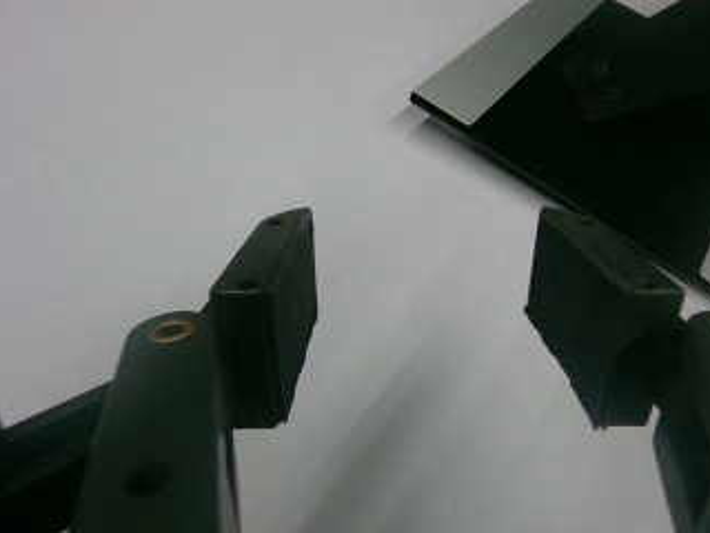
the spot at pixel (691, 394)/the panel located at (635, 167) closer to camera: the spot at pixel (691, 394)
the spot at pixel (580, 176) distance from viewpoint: 0.200 meters
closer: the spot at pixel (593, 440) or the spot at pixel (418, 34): the spot at pixel (593, 440)
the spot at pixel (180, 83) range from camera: 0.227 meters
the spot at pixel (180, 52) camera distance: 0.242 meters
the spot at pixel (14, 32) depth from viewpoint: 0.243 meters
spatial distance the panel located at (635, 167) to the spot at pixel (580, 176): 0.030 meters
